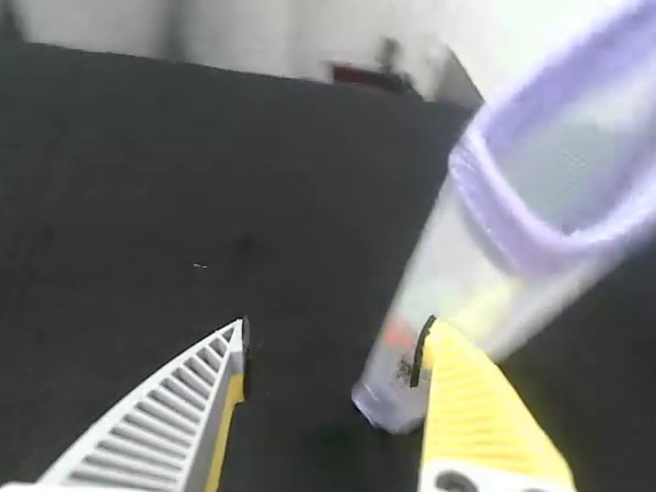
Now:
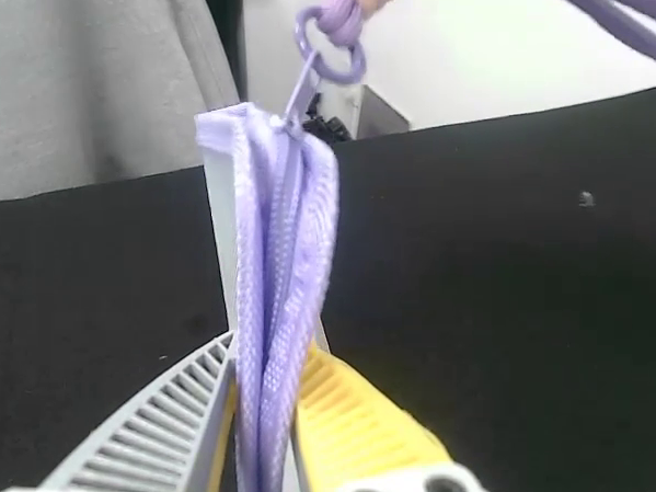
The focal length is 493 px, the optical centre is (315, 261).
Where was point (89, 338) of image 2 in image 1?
[121, 223]
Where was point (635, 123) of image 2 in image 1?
out of view
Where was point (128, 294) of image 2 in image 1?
[171, 188]
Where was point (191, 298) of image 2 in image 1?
[236, 213]
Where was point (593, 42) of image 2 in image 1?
out of view
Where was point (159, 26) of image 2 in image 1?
out of view
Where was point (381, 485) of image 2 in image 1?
on the gripper
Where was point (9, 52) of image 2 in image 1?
out of view
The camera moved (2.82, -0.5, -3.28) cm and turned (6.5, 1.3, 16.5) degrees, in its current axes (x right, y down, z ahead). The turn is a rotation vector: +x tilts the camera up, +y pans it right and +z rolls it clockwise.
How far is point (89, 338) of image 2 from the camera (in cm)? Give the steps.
Match in image 1: (121, 223)
Lens distortion: small
Corrected for the turn = (121, 223) rotated by (-6.5, -1.3, -16.5) degrees = (112, 337)
Shift in x = 112 − 89 = 23 px
Pixels from centre = 112 − 315 = -203 px
Depth = (focal length × move right − pixels from centre × move ahead) ÷ shift = (493 × 2.82 − (-203) × (-3.28)) ÷ 23 = (1390.26 − 665.84) ÷ 23 = 724.42 ÷ 23 = 31.5 cm
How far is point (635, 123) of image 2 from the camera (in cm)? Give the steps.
Match in image 1: out of view, so can't triangulate
Depth by eye ≈ 49.7 cm
